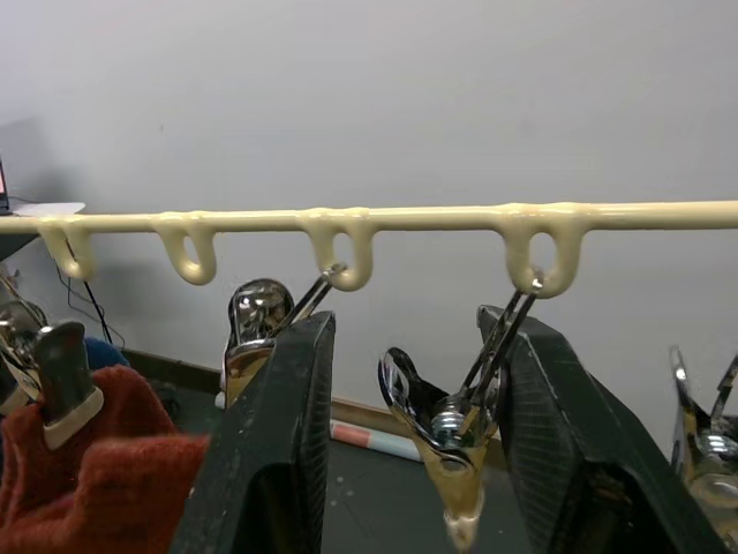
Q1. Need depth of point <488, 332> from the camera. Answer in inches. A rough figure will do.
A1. 4 in

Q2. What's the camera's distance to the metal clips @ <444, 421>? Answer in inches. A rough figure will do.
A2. 3 in

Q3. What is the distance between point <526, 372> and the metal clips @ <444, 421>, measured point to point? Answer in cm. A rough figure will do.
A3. 2 cm

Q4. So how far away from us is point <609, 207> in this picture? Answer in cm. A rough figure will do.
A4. 8 cm

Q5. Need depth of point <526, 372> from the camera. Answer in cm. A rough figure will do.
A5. 8 cm

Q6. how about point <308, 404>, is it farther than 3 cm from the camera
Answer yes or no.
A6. yes

